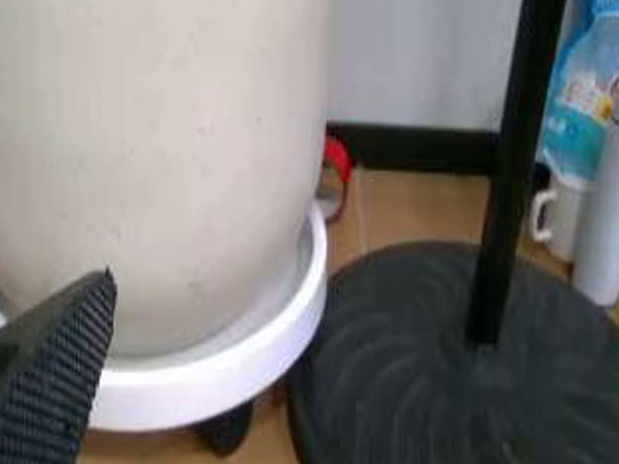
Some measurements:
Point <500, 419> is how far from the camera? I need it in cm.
Looks like 64.9 cm.
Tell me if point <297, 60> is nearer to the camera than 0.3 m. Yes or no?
No
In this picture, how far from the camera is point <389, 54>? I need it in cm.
It's 104.1 cm away.
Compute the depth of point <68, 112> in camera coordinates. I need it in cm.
About 48.7 cm from the camera.
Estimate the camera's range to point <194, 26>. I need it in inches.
Roughly 18.9 in from the viewpoint.
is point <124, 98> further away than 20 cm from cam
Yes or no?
Yes
